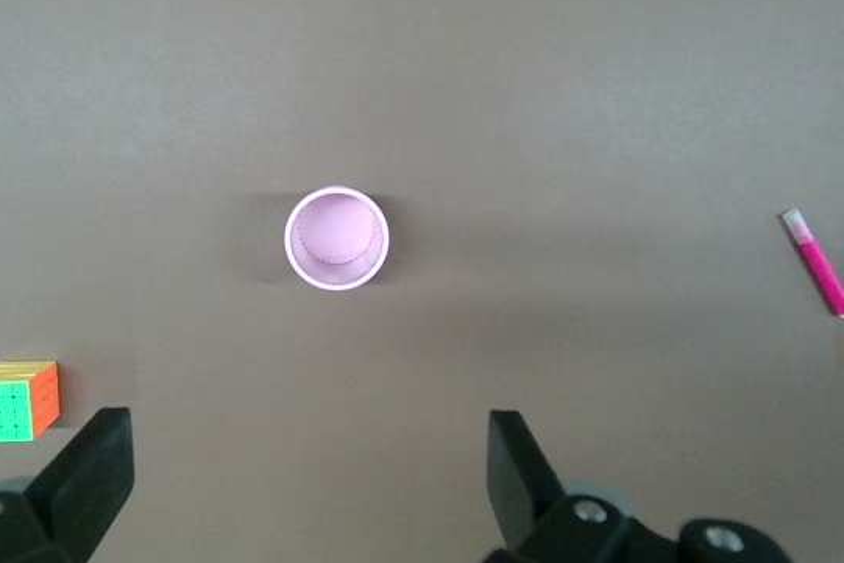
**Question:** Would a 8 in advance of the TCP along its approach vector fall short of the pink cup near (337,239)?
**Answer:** yes

